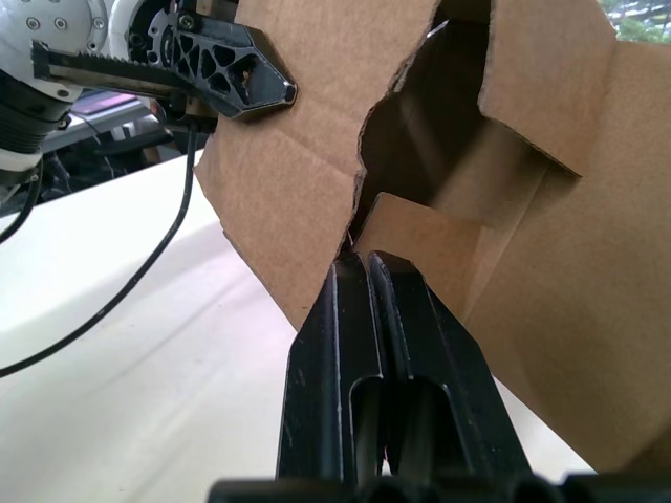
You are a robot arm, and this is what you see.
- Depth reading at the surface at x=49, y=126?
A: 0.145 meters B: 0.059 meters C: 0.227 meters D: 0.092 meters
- C
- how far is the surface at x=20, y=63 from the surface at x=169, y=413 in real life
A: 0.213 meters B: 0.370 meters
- A
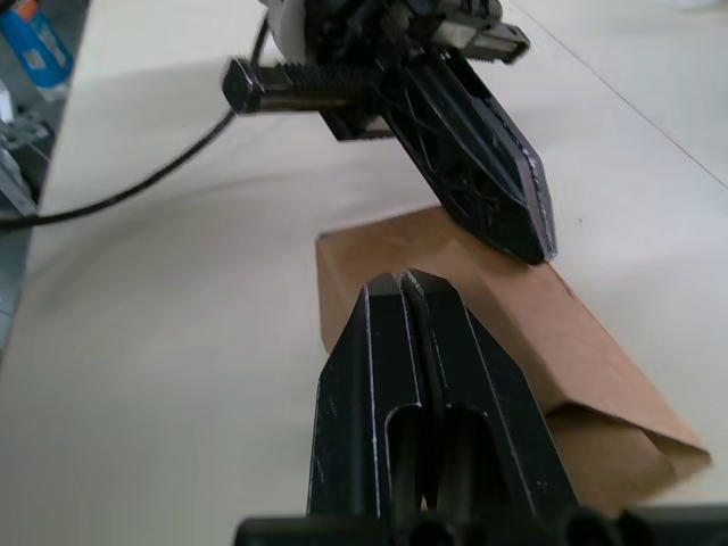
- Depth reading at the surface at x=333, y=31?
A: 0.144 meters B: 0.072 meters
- A
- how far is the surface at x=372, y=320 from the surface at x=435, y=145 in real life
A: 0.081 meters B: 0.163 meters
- A
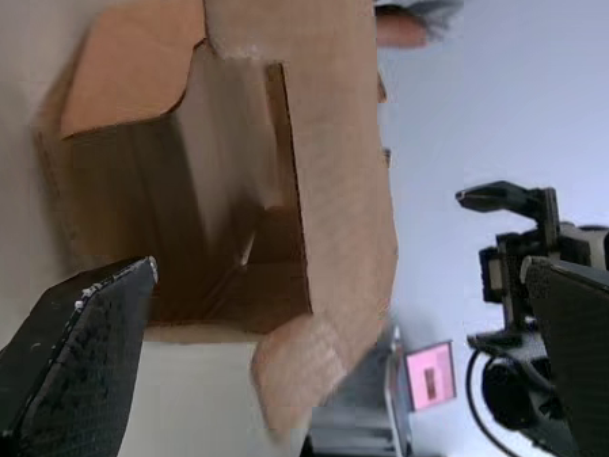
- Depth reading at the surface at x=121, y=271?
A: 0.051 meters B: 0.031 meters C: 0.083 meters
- C
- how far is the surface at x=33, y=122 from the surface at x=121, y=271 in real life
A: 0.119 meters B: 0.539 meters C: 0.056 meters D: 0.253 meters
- C
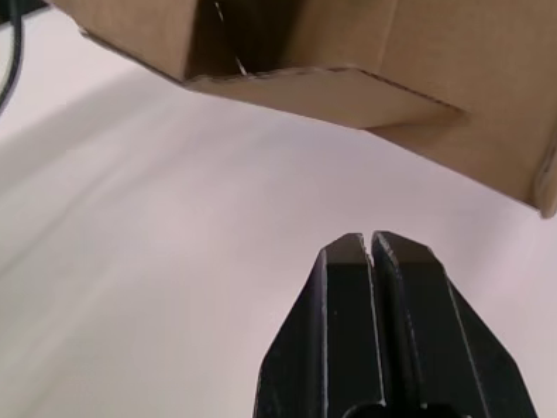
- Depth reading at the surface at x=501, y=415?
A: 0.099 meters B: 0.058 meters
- B
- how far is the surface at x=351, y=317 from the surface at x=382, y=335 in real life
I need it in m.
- 0.005 meters.
